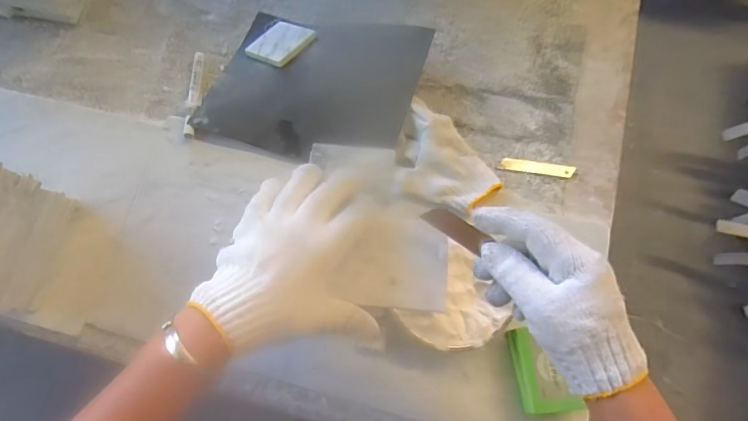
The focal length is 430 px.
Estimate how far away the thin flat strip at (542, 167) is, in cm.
59.5
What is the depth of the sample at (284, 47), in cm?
62.4
